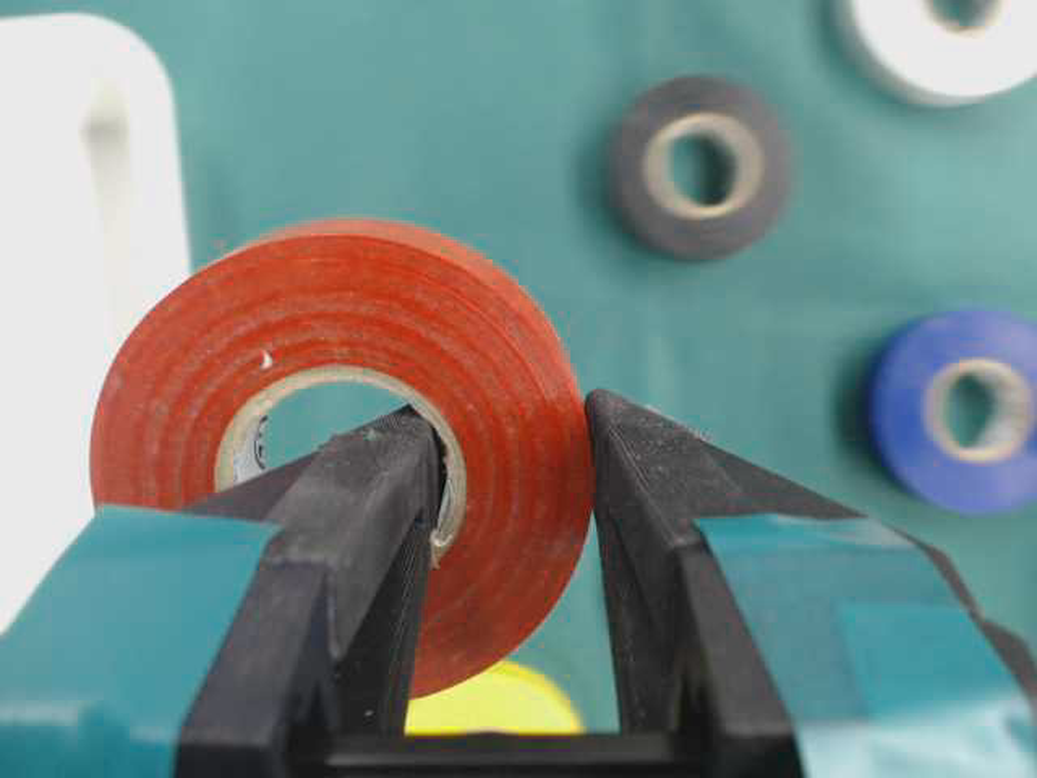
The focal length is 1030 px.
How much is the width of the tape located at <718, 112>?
approximately 65 mm
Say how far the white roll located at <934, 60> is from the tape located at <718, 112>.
approximately 84 mm
